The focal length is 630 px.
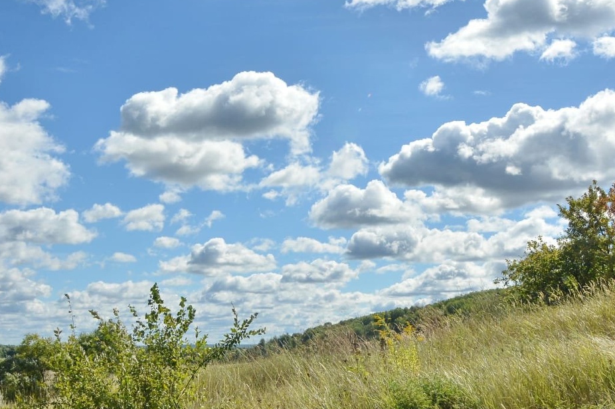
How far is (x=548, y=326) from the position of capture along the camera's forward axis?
11.7m

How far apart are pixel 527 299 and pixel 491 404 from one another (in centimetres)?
1479

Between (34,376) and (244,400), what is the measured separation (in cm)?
2066

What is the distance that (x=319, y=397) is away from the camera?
28.0 ft

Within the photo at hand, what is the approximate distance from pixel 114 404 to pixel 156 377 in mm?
915

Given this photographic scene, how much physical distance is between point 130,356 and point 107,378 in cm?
68

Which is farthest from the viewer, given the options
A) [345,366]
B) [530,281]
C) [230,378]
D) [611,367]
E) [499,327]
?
[530,281]

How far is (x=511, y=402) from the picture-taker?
6.84 meters

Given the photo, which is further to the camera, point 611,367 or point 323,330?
point 323,330

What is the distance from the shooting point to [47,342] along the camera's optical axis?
1365 centimetres

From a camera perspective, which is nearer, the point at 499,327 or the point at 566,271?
the point at 499,327

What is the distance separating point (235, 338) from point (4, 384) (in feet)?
92.0

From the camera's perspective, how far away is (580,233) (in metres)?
26.1

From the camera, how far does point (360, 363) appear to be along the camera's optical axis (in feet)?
31.9

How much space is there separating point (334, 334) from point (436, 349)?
11.1ft

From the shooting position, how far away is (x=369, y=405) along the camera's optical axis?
305 inches

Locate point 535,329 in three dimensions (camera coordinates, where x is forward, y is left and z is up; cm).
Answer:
(1132, -404, -222)

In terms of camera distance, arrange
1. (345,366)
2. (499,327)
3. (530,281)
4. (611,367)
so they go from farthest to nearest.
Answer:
(530,281) > (499,327) > (345,366) > (611,367)

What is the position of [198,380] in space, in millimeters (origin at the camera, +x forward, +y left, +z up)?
(14618, 2536, -4070)

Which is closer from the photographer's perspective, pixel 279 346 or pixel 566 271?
pixel 279 346

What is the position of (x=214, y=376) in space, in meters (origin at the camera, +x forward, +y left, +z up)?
(16.23, 2.40, -4.43)

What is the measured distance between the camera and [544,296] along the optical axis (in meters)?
20.7

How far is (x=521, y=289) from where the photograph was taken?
71.5 ft
